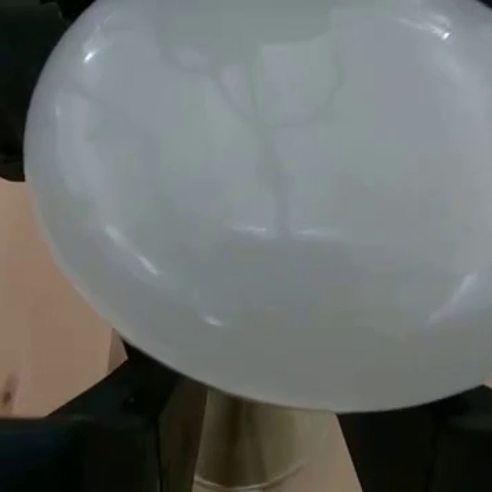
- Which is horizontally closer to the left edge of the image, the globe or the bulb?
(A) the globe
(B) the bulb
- A
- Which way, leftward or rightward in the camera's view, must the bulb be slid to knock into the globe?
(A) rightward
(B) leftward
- B
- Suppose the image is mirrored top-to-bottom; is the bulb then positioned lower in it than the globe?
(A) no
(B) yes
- B
